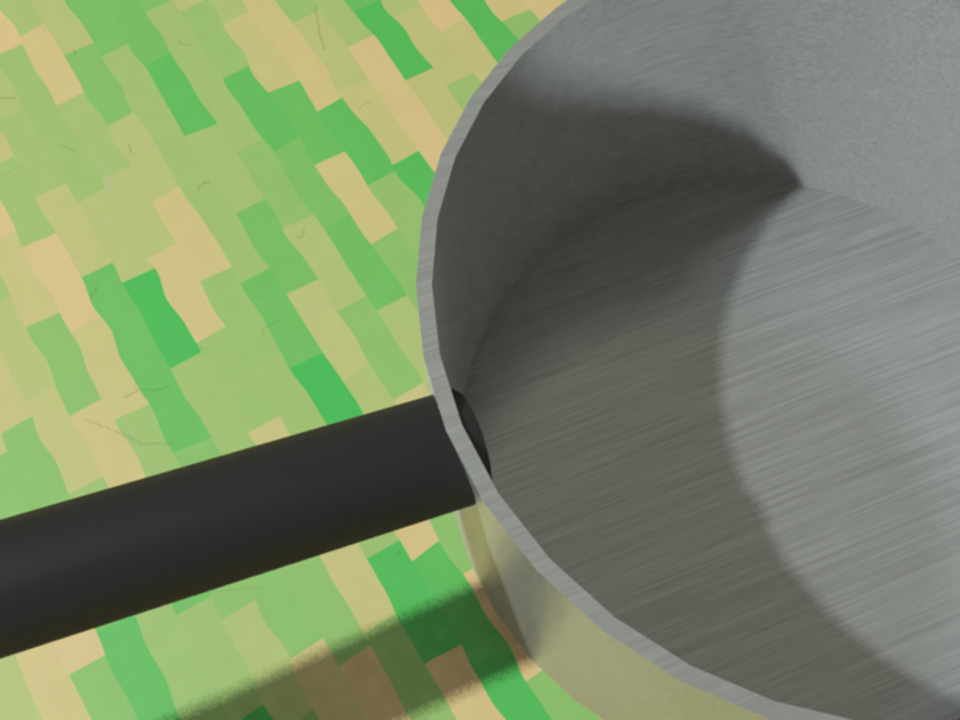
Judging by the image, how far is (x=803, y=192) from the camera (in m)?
0.33

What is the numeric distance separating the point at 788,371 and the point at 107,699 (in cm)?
19.1

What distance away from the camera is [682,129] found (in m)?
0.31

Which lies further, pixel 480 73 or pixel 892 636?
pixel 480 73

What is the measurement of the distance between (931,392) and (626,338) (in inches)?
3.18

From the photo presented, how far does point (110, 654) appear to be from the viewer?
283mm

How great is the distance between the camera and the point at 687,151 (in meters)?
0.32

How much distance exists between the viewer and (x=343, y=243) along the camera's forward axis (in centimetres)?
33.0

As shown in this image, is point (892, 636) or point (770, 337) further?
point (770, 337)

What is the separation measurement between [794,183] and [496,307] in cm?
9.4

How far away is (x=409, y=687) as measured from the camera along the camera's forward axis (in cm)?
27.9

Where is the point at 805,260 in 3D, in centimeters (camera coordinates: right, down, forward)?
(9.0, -2.8, 32.2)

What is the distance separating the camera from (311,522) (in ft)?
0.65

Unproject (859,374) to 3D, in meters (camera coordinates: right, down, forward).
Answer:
(0.100, 0.004, 0.307)

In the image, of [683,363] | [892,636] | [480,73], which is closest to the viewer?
[892,636]

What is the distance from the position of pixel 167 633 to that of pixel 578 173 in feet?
0.51

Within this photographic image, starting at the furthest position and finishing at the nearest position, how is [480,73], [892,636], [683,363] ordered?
1. [480,73]
2. [683,363]
3. [892,636]

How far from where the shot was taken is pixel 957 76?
276 millimetres

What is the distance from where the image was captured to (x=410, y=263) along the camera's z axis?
32.7 cm

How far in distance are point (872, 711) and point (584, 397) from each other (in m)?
0.10

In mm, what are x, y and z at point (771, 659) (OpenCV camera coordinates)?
(70, 72, 277)

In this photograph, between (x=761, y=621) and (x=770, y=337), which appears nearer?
(x=761, y=621)

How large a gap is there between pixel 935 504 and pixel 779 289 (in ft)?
0.23
